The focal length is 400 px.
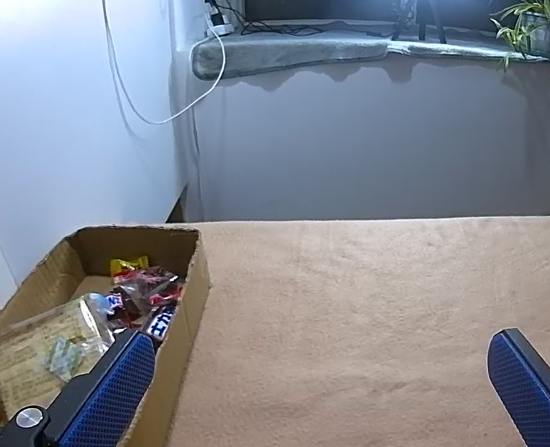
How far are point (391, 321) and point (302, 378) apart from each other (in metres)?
0.11

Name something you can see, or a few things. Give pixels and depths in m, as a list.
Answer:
- cardboard box [183, 336]: 0.314 m

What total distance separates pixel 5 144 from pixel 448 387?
0.45 metres

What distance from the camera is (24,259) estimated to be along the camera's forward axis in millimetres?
351

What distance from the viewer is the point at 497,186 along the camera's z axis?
2.982ft

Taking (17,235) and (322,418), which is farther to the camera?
(17,235)

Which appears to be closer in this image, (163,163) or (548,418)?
(548,418)

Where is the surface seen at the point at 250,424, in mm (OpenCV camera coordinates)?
(-22, 150, 272)

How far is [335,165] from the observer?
2.980 ft

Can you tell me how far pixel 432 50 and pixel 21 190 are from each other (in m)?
0.81

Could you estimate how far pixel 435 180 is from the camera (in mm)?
909

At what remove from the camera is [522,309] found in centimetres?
34.5

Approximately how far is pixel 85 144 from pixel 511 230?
22.99 inches

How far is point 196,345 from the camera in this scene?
345 millimetres

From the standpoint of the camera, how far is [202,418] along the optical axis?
277 millimetres

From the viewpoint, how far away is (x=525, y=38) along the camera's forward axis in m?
0.67

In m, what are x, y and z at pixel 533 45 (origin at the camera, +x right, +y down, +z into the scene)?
(0.601, -0.427, 0.727)

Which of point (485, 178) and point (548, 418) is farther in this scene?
point (485, 178)
